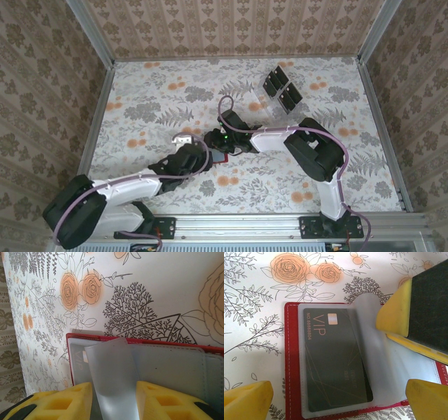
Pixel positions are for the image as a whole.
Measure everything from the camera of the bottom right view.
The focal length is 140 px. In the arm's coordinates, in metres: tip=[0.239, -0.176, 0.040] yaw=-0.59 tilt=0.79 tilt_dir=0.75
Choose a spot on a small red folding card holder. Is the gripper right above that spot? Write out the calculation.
Small red folding card holder: pixel (291, 364)
Where the gripper would land: (334, 385)
Gap right in the picture ≈ -0.035 m
Gap up in the picture ≈ 0.016 m
Picture right, in the arm's axes = (cos(yaw), sin(yaw)) = (cos(-0.59), sin(-0.59)) = (0.831, -0.556)
Picture up, in the arm's axes = (-sin(yaw), cos(yaw)) = (0.556, 0.831)
Move = gap right × picture right + gap up × picture up = -0.035 × (0.831, -0.556) + 0.016 × (0.556, 0.831) = (-0.020, 0.033) m
Goal = tip + move = (0.239, -0.176) + (-0.020, 0.033) = (0.219, -0.143) m
Distance to move = √((-0.020)² + 0.033²) = 0.039 m
Lined up (within 0.02 m)? 0.039 ≥ 0.02, so no
